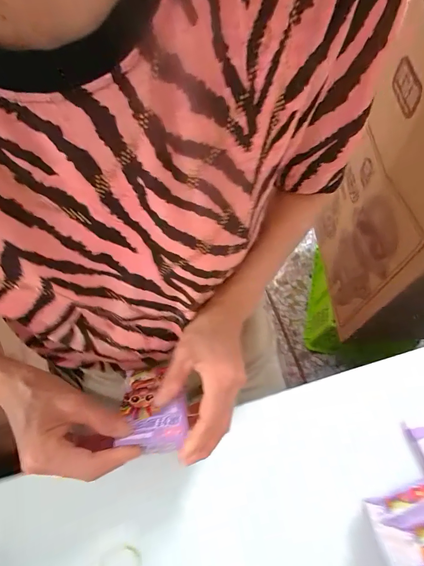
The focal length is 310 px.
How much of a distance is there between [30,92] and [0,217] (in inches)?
2.92

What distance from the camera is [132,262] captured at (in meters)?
0.248

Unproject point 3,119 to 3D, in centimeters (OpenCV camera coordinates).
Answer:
(-10.8, -8.3, 17.4)

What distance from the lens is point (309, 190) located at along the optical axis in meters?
0.321

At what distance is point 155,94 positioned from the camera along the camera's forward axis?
179 millimetres

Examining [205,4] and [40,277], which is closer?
[205,4]

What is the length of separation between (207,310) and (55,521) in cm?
32.2

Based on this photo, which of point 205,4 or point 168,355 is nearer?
point 205,4

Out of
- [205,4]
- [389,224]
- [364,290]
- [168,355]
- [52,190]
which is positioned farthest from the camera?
[364,290]

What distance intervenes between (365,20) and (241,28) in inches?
3.53

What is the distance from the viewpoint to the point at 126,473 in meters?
0.379

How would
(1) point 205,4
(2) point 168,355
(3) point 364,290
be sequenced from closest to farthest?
(1) point 205,4 < (2) point 168,355 < (3) point 364,290

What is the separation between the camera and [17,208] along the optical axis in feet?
0.670

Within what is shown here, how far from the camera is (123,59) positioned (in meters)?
0.168

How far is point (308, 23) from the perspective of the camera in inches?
7.18

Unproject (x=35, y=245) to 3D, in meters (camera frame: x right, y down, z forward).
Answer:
(-0.122, -0.024, 0.219)

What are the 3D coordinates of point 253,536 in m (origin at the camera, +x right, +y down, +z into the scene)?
(0.052, 0.315, 0.343)

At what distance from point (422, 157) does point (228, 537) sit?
2.122 ft

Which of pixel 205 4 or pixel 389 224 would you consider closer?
pixel 205 4

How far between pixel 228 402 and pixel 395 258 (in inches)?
21.06

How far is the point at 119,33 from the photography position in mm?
162

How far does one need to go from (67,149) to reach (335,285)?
0.877 metres

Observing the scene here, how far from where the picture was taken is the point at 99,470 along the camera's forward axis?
0.817ft
